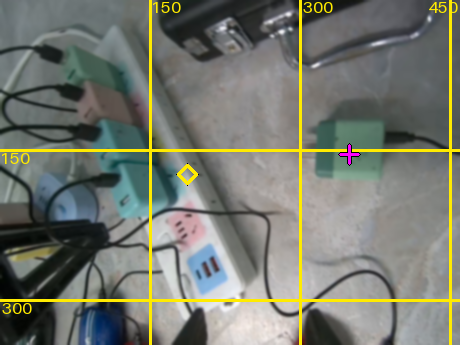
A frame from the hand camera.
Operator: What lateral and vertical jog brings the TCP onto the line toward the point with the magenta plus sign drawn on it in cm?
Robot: right 7.0; up 3.1
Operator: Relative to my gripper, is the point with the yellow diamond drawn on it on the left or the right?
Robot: left
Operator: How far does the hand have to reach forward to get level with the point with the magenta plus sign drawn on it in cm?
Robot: 10.2
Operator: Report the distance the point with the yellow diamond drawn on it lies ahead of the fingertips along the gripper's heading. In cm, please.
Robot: 14.3
